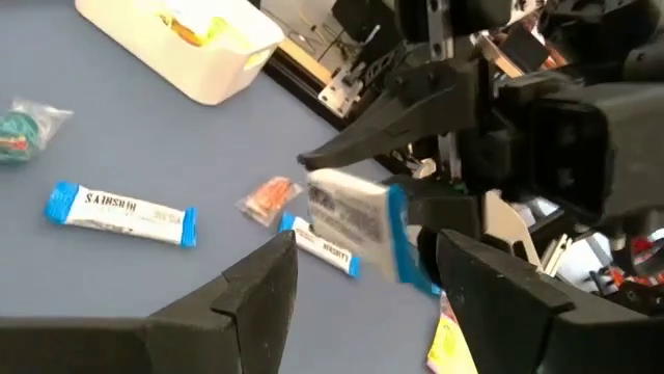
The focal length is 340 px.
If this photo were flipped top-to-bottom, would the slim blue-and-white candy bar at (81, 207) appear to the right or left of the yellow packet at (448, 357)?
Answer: left
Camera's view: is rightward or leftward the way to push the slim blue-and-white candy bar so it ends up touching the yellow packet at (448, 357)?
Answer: rightward
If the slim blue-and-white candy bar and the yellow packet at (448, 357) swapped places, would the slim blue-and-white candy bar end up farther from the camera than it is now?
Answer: yes
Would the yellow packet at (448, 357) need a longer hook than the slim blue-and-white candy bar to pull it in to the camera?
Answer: yes
